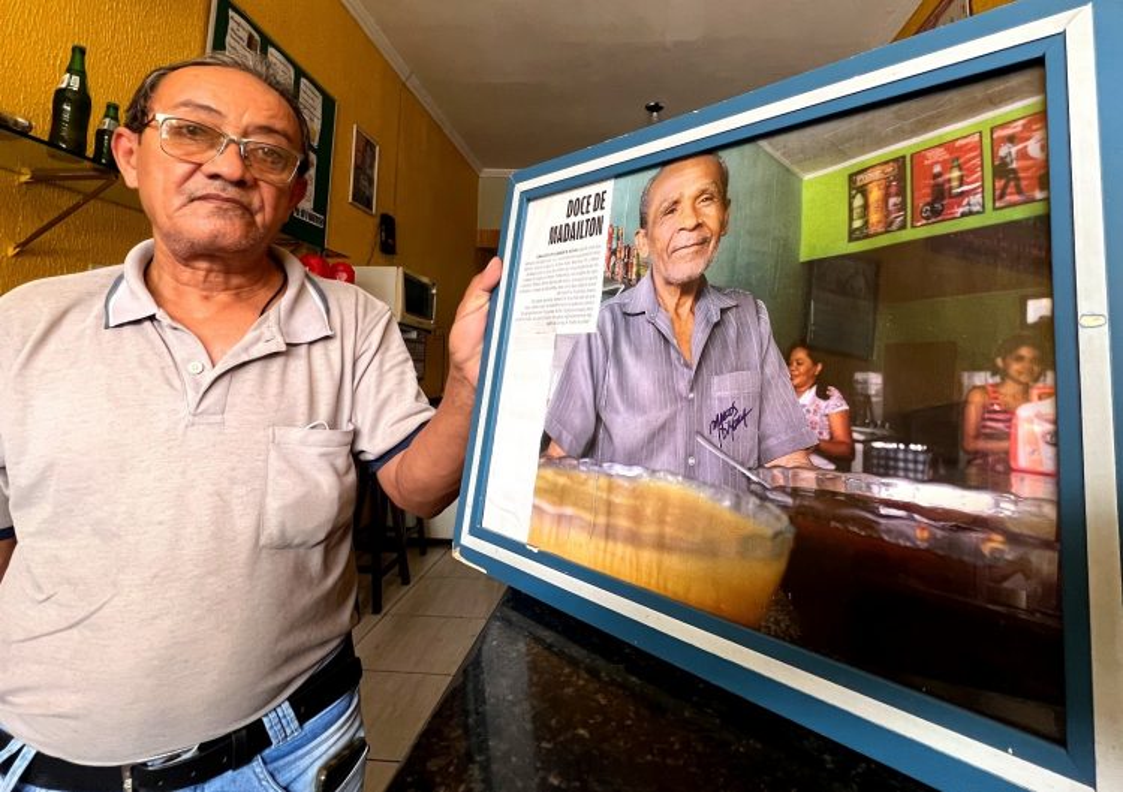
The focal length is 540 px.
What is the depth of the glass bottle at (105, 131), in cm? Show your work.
Edges: (110, 101), (104, 166)
True span ~ 16.0 cm
Apparent span = sqrt((110 - 104)**2 + (166 - 101)**2) = 65 px
Depth = focal length * true span / apparent span = 540 * 16.0 / 65 = 132.9 cm
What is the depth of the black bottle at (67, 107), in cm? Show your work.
Edges: (78, 44), (66, 151)
True span ~ 25.2 cm
Apparent span = sqrt((78 - 66)**2 + (151 - 44)**2) = 108 px
Depth = focal length * true span / apparent span = 540 * 25.2 / 108 = 126.0 cm
